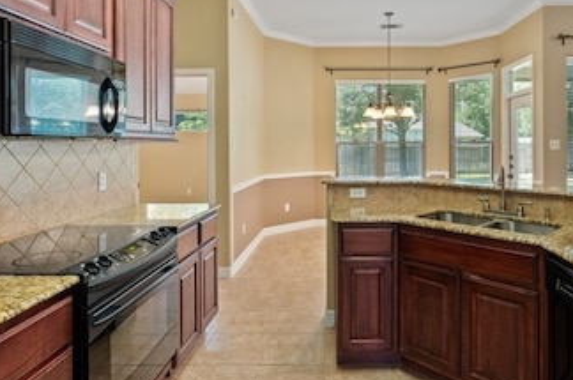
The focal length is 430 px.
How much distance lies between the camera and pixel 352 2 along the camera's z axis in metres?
4.98

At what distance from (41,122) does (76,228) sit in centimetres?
91

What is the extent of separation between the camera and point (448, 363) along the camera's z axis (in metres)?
2.33

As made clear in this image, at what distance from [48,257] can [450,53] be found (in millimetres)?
6357

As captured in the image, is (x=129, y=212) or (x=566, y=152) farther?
(x=566, y=152)

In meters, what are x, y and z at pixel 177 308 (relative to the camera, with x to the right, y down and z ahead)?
(-0.59, 0.66, 2.59)

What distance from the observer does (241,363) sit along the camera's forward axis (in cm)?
285

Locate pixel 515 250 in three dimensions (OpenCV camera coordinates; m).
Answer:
(1.09, 0.28, 1.95)

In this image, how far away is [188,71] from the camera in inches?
172

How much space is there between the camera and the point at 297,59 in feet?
21.7

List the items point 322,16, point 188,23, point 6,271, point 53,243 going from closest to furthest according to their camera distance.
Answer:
point 6,271 → point 53,243 → point 188,23 → point 322,16

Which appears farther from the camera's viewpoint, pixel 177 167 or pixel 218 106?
pixel 177 167

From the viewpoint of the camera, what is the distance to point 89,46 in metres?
2.20

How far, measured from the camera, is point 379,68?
6.76 metres

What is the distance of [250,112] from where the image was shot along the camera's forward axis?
17.8 ft

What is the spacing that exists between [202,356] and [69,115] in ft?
5.80

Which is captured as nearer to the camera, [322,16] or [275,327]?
[275,327]

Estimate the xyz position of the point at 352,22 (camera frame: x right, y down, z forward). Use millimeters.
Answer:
(952, -2359, 5774)

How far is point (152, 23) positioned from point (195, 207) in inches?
50.3

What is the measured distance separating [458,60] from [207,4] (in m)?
4.12

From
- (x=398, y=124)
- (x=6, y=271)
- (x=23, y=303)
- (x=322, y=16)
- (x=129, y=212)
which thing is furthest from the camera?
(x=398, y=124)

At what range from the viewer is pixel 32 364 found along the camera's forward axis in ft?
4.92

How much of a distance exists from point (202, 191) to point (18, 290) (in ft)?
18.3
